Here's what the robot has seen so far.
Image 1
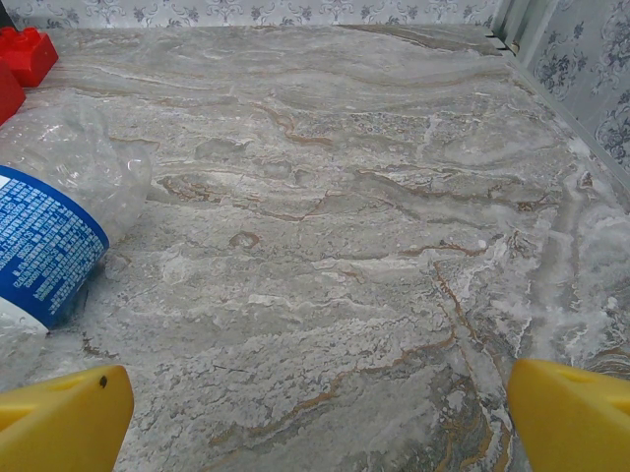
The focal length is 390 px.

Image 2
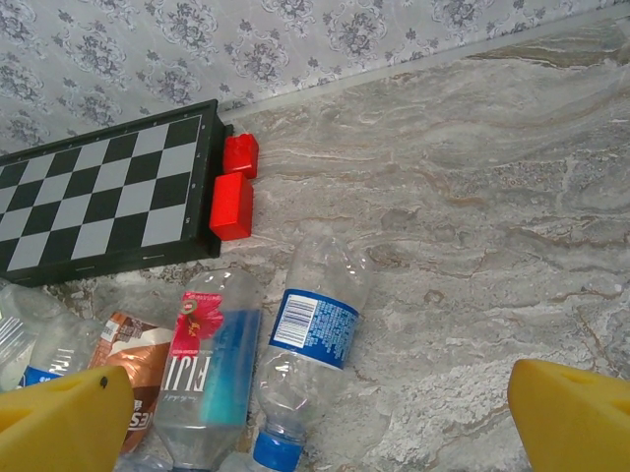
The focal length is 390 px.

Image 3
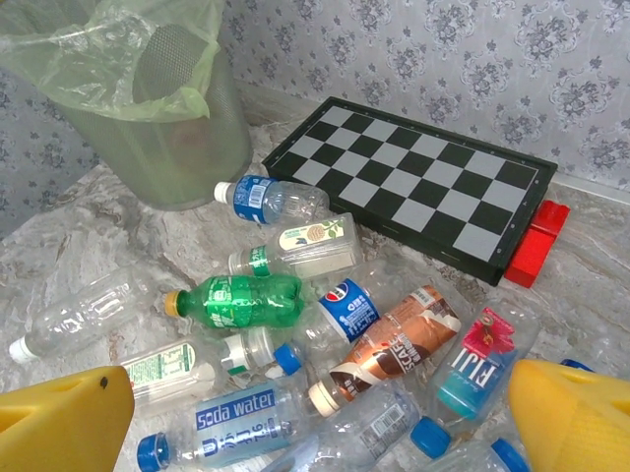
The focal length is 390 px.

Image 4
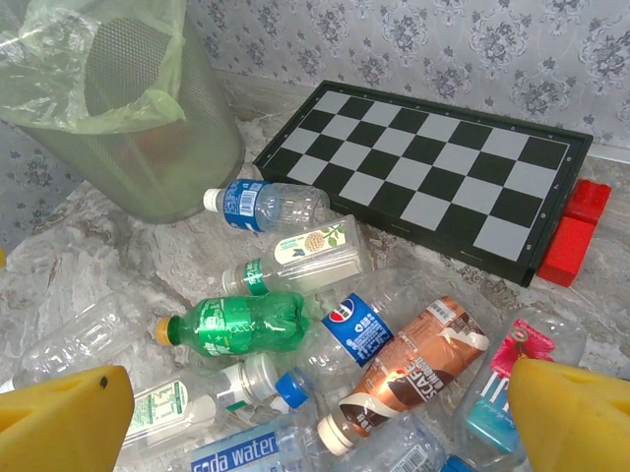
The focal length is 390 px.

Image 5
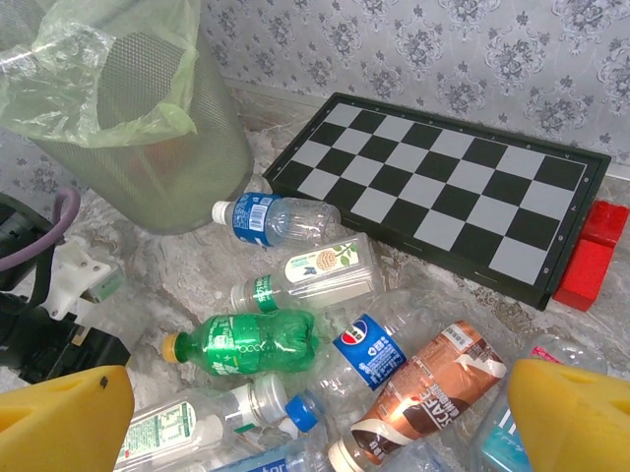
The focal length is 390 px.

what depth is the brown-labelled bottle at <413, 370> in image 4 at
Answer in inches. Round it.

12 inches

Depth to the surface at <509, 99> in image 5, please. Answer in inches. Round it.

19 inches

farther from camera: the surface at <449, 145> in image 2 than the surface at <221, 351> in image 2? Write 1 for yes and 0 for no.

1

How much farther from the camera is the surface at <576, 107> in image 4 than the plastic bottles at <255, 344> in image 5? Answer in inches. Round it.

3 inches

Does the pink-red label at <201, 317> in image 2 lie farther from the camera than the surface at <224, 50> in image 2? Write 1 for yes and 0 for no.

0

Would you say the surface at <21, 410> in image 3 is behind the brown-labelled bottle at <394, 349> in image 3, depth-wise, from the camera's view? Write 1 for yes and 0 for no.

0

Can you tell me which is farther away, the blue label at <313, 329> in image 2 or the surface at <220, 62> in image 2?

the surface at <220, 62> in image 2

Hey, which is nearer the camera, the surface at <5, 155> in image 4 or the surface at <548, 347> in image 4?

the surface at <548, 347> in image 4

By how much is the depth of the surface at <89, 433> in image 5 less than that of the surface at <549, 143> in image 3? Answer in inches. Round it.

18 inches

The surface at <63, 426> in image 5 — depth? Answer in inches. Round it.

3 inches

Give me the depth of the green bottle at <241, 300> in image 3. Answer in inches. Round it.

17 inches

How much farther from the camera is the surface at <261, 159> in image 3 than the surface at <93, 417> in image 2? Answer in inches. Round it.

22 inches

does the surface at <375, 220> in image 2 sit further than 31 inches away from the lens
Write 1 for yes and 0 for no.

0

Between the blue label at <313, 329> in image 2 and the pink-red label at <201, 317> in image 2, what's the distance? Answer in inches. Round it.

3 inches

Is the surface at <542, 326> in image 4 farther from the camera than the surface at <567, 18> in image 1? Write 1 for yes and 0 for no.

0

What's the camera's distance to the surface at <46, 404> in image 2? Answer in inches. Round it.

3 inches

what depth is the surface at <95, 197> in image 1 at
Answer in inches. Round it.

6 inches

